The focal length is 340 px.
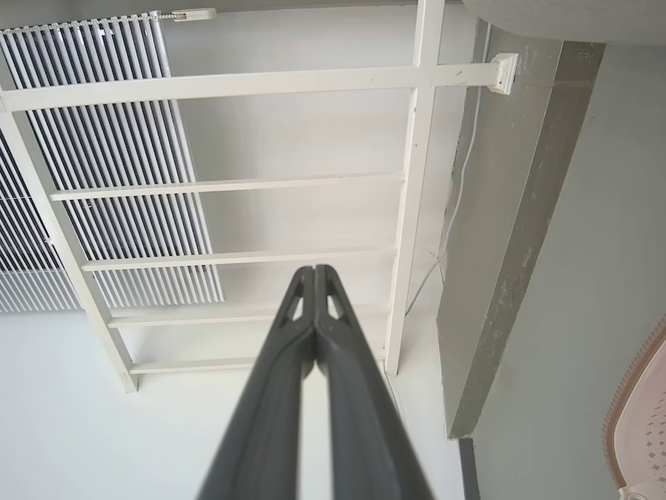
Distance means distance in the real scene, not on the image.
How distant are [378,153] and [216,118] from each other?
0.47 metres

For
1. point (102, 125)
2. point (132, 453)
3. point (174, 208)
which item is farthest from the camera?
point (132, 453)

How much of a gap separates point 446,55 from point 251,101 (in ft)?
1.67

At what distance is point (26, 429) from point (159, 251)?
0.81 metres

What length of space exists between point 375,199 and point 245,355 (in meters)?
0.66

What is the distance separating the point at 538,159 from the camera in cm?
64.0

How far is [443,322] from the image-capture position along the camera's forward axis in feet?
3.59

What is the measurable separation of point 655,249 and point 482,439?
779 millimetres

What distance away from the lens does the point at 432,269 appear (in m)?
1.14

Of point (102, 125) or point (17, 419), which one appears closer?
point (102, 125)

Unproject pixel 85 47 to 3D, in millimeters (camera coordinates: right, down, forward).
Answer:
(-549, -452, 692)

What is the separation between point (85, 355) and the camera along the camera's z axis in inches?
44.08

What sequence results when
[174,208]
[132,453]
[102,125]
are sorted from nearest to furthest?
[102,125] → [174,208] → [132,453]

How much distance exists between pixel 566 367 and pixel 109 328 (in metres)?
1.15

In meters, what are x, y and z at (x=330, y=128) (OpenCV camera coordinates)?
(-0.008, -0.339, 0.948)

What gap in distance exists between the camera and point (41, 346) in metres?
1.12

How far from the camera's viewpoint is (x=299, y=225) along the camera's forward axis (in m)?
1.09

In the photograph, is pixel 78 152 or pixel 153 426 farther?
pixel 153 426

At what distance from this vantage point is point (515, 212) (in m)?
0.70

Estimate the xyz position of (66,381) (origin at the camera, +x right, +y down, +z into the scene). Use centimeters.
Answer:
(-92.4, 45.8, 108.5)

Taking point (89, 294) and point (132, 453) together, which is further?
point (132, 453)

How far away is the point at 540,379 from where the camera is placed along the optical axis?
768mm

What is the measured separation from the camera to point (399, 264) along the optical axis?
895mm
